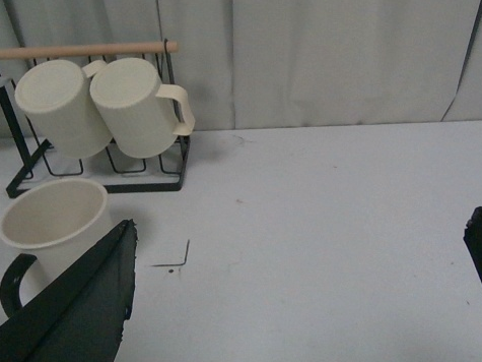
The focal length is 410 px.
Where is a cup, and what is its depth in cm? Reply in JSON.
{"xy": [131, 96], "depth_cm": 42.6}
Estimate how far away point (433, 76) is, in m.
0.59
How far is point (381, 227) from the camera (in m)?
0.46
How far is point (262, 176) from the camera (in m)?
0.55
